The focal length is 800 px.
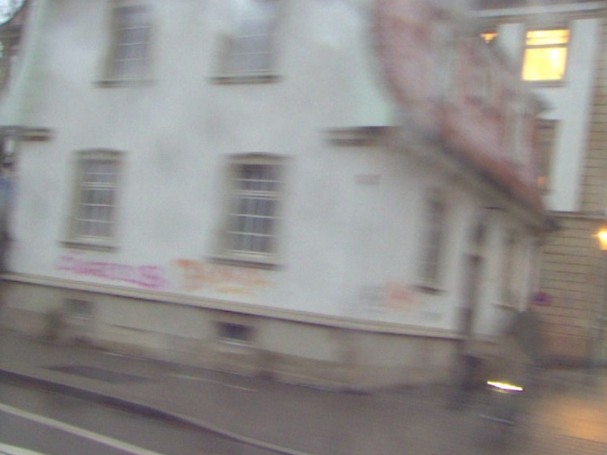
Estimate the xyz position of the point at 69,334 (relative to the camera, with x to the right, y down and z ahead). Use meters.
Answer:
(-4.79, 2.13, 16.15)

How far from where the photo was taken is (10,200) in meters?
17.1

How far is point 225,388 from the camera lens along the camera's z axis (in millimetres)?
12034

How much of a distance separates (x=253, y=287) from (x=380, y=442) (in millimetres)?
5457

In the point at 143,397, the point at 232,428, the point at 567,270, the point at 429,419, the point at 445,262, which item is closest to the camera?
the point at 232,428

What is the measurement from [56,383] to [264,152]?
18.7 feet

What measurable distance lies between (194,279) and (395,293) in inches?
149

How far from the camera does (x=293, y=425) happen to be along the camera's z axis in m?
9.91

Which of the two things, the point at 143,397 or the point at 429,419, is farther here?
the point at 429,419

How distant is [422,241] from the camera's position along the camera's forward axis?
15.4 metres

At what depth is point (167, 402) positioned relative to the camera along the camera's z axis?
34.1 feet

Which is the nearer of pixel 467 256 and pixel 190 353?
pixel 190 353

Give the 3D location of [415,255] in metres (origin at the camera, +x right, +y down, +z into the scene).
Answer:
(2.14, 0.54, 15.25)

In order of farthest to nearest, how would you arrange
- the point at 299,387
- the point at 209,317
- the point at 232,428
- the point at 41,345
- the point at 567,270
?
the point at 567,270
the point at 41,345
the point at 209,317
the point at 299,387
the point at 232,428

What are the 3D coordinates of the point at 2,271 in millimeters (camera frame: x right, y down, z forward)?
(-6627, 946, 17428)

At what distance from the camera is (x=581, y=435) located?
11363 millimetres

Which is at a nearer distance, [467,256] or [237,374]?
[237,374]

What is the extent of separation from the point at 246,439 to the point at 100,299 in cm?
787

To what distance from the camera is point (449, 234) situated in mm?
16665

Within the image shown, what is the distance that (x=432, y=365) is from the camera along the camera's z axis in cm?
1617

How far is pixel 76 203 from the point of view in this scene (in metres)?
16.8

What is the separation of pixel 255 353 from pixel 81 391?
3960mm

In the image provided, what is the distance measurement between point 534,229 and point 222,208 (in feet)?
35.7
